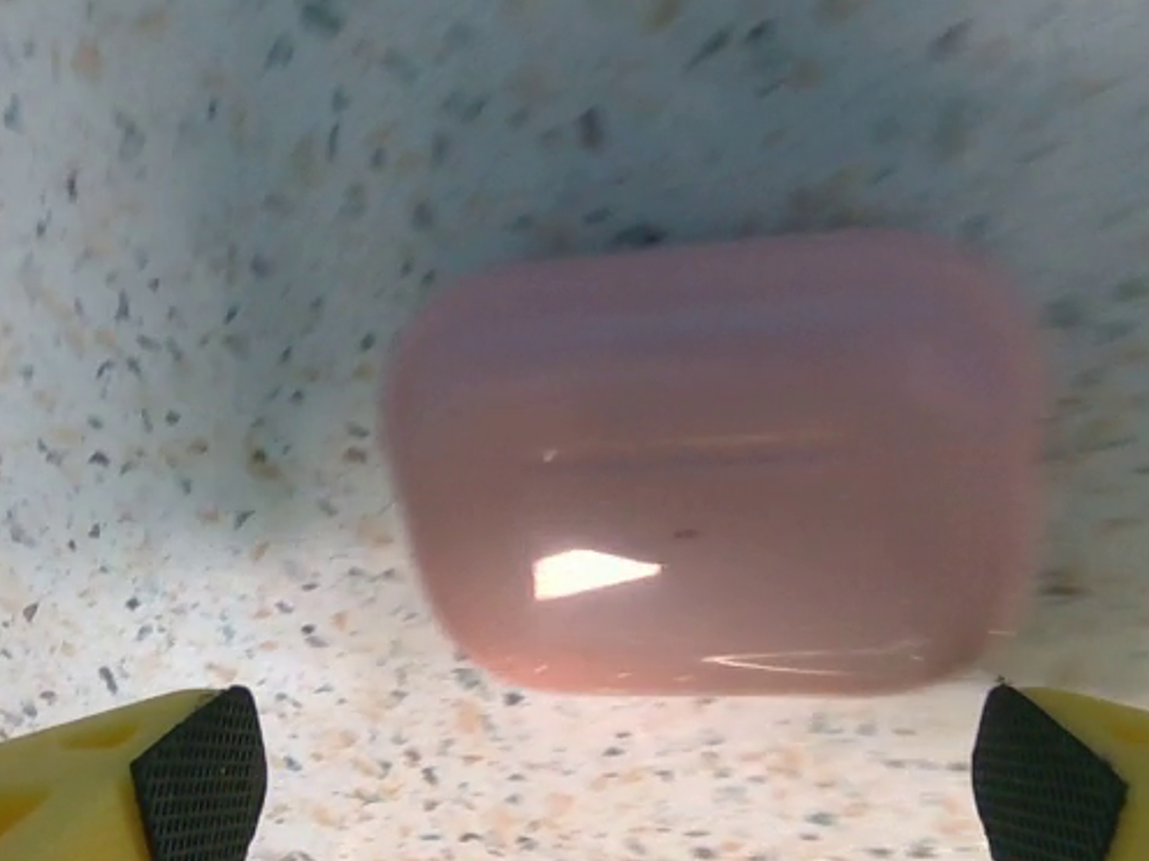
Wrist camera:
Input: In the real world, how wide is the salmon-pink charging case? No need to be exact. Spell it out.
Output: Seven centimetres
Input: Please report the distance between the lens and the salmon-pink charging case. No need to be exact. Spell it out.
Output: Nine centimetres
